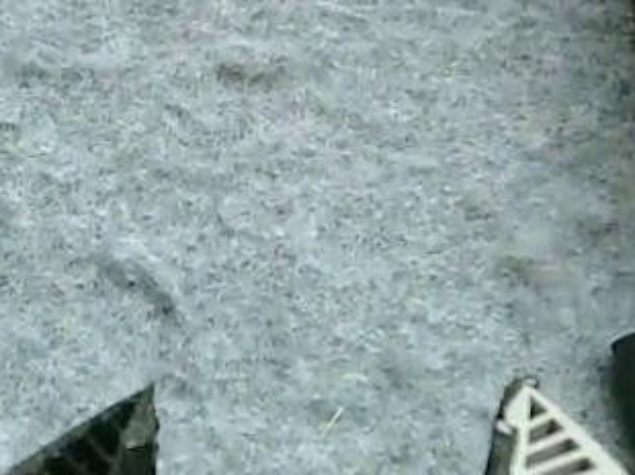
distance from the surface at (97, 234) to the surface at (271, 273) (centimetres): 3.5
the surface at (300, 23) distance from the surface at (410, 304) (centimetres): 6.4
3D dist the surface at (23, 422) to the surface at (369, 314) (centimetres): 6.7
depth at the surface at (234, 387) (centimetres): 16.8
measured depth of the surface at (97, 234) (centimetres): 17.7
lens-to-surface at (23, 422) distance (centimetres): 16.4
